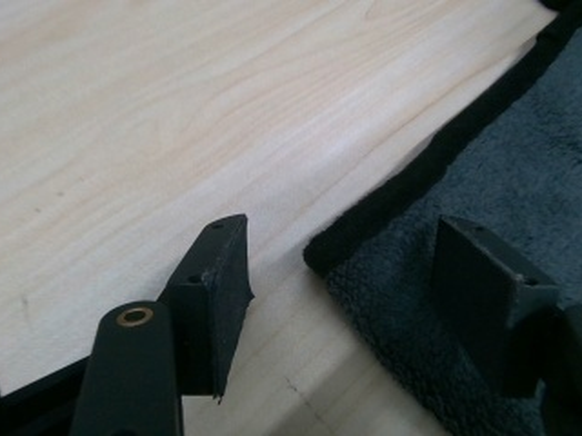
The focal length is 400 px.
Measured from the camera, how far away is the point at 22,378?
0.101 m

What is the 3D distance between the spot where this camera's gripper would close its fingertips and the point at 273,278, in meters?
0.022

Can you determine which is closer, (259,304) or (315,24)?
(259,304)

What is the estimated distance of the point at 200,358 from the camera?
69 millimetres

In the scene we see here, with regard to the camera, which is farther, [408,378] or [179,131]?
[179,131]

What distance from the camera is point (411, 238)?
9.9 cm

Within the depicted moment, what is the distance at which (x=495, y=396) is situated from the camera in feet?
0.261

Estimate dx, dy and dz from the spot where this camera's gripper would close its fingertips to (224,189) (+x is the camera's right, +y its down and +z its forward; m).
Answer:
(-0.036, -0.017, 0.015)

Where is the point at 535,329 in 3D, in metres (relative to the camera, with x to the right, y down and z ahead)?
(0.042, 0.019, 0.065)

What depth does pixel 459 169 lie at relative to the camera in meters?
0.115

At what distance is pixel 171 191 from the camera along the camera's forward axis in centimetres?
12.7

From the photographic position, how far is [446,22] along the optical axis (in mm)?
172

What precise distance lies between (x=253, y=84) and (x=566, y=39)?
0.131 metres

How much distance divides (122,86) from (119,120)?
1.7cm

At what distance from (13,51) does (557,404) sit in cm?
19.9

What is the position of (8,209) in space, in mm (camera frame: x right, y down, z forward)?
(-86, -2, 123)

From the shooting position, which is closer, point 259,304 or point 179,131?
point 259,304

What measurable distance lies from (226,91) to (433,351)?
0.113m

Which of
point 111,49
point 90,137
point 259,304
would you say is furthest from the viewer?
point 111,49

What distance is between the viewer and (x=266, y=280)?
0.114m

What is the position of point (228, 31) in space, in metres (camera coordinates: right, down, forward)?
(-0.026, -0.077, 0.164)

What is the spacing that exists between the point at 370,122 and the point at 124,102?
3.50 inches

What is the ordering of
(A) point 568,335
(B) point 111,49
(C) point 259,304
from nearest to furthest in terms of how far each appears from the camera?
(A) point 568,335, (C) point 259,304, (B) point 111,49

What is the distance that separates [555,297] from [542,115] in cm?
9.2

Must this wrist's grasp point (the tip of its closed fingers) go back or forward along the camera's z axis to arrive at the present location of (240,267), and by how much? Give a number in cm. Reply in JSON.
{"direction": "back", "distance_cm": 2.4}

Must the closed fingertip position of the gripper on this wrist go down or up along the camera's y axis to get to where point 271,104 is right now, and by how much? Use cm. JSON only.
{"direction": "up", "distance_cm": 4.9}

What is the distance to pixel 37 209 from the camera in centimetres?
12.3
